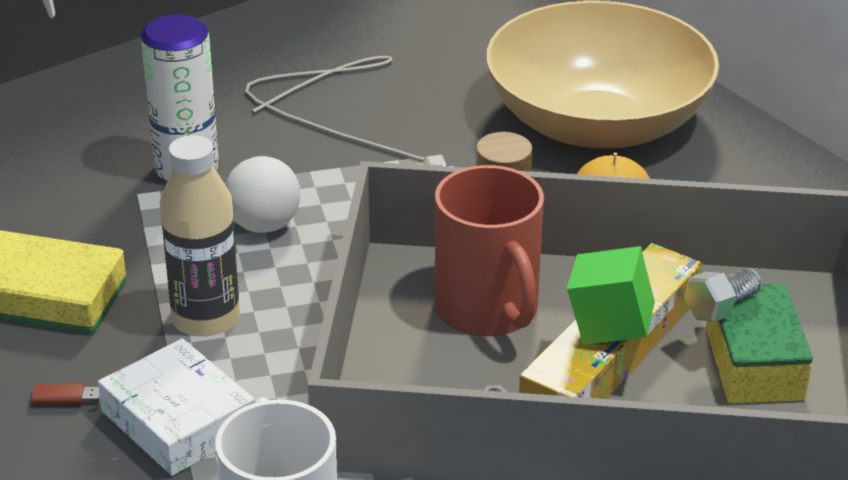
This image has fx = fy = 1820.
<question>Checking: how far is the cube at (x=611, y=295) from my camera right now? Reply in plain English.</question>
<answer>Along the camera's viewing axis, the cube at (x=611, y=295) is 1.24 m out.</answer>
<question>how far away is the ball at (x=263, y=194) from the camera in this shot
Reply in plain English.</question>
<answer>Along the camera's viewing axis, the ball at (x=263, y=194) is 1.40 m out.</answer>
<question>Estimate, in the real 3D scene, the distance from the cube at (x=611, y=295) to the sponge at (x=762, y=349). Reply in plain English.</question>
<answer>The real-world distance between the cube at (x=611, y=295) and the sponge at (x=762, y=349) is approximately 0.12 m.</answer>
<question>What depth does the camera see the surface at (x=68, y=278) at? Reply in plain English.</question>
<answer>From the lens, the surface at (x=68, y=278) is about 1.34 m away.</answer>
<question>Estimate the true distance between the ball at (x=263, y=194) and the surface at (x=768, y=375). Reply in plain English.</question>
<answer>The ball at (x=263, y=194) and the surface at (x=768, y=375) sit about 0.41 m from each other.</answer>
<question>Find out if the sponge at (x=762, y=349) is farther than 3 m from the camera
Return a boolean.</question>
<answer>false</answer>
